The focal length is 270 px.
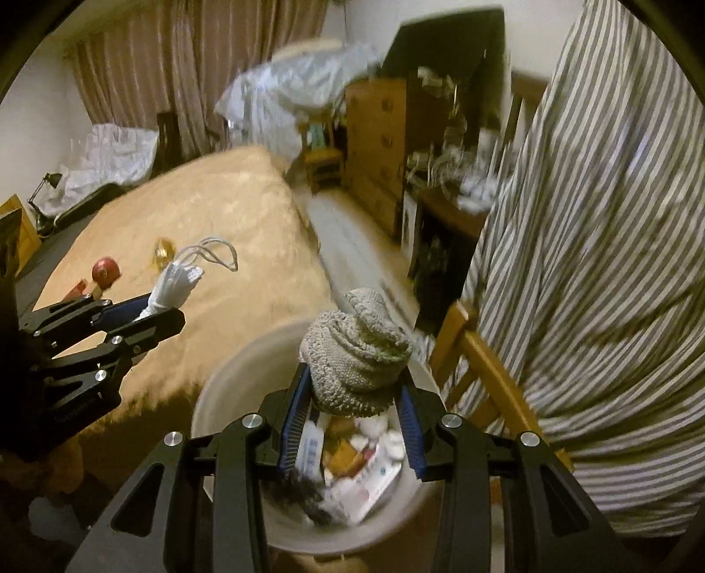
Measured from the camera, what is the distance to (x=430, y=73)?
779 millimetres

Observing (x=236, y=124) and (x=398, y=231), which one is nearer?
(x=398, y=231)

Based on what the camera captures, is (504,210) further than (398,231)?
No

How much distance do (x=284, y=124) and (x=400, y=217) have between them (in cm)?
128.1

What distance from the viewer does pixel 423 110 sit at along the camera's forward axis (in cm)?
87.9

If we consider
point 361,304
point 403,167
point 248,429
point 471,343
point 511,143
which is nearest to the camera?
point 248,429

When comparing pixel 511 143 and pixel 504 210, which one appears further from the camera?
pixel 511 143

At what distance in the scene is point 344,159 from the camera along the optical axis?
5.574 feet

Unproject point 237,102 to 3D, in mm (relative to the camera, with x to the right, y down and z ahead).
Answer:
(-940, -1616, 1634)

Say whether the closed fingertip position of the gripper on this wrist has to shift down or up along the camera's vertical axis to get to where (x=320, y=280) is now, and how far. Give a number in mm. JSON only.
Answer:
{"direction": "up", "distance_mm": 67}

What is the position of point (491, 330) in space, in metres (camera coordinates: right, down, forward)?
(0.317, 0.071, 0.557)

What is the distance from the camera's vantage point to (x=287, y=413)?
0.271 ft

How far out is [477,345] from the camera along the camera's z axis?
0.325 meters

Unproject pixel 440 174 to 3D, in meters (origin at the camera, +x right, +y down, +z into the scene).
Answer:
(0.326, -0.461, 0.888)

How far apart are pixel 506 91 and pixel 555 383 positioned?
3.591 feet

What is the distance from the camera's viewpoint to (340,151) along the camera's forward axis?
71.57 inches

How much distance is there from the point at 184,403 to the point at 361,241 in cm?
125.3

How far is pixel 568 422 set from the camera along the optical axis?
36.9cm

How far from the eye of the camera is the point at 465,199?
78.6 cm

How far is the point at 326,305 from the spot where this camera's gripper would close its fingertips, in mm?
276

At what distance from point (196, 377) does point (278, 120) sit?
1995mm

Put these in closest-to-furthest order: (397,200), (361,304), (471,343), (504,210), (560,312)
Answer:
(361,304) → (471,343) → (560,312) → (504,210) → (397,200)

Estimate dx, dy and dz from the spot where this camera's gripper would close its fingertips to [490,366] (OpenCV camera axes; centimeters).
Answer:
(17.4, 4.9, 17.5)

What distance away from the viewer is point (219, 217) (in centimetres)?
60.9

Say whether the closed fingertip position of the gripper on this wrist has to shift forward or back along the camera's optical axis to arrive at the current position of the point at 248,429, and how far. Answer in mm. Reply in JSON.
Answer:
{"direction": "back", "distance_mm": 57}

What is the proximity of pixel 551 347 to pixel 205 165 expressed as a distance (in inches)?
60.08

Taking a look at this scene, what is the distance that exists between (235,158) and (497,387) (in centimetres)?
130.3
